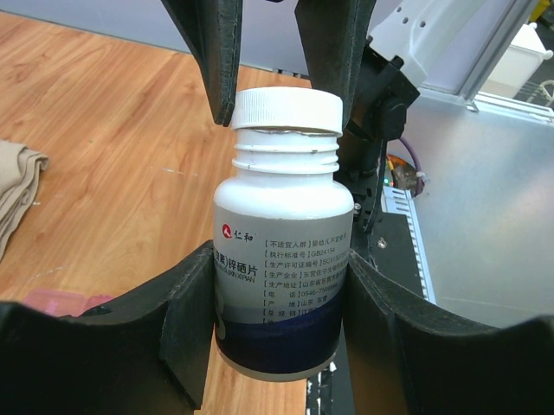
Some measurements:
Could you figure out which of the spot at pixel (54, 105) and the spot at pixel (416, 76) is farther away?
The spot at pixel (54, 105)
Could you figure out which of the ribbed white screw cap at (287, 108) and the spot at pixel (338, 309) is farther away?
The spot at pixel (338, 309)
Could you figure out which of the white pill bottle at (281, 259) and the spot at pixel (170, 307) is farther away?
The white pill bottle at (281, 259)
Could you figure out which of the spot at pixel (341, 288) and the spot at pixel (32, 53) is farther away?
The spot at pixel (32, 53)
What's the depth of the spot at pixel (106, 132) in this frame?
0.422 metres
